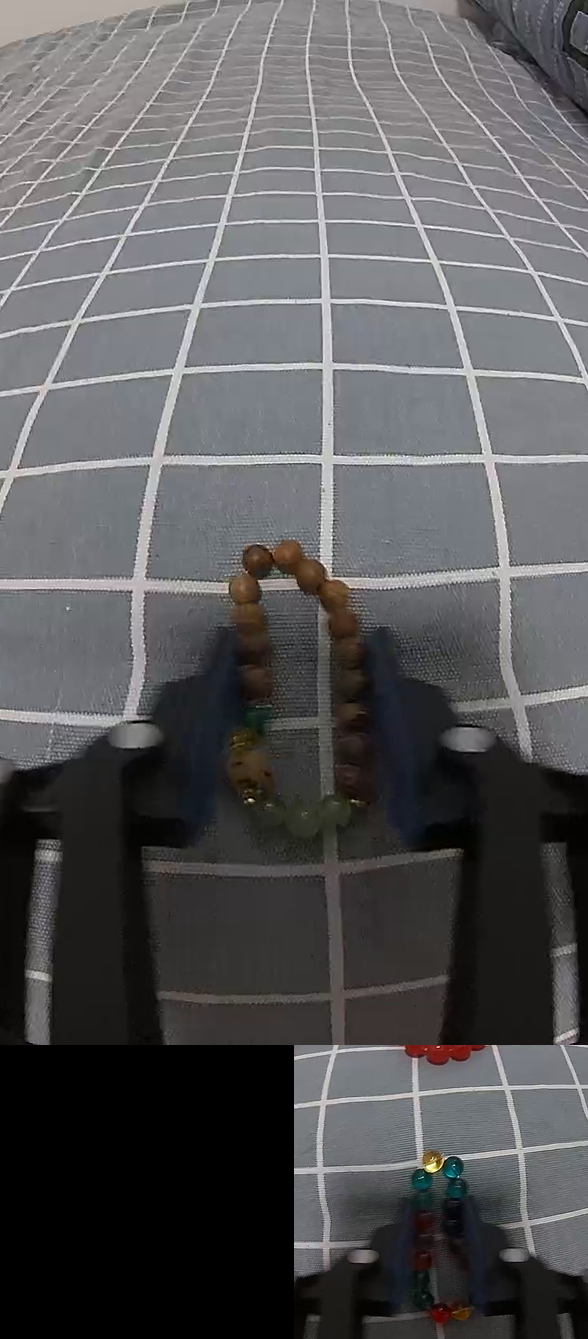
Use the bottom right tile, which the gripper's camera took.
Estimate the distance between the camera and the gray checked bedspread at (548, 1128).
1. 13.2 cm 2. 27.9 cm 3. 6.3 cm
1
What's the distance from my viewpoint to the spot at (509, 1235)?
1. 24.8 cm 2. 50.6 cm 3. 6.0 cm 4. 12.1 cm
4
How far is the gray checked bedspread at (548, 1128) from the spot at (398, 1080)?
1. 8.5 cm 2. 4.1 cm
1
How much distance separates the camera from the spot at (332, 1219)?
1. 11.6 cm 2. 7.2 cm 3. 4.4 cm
1
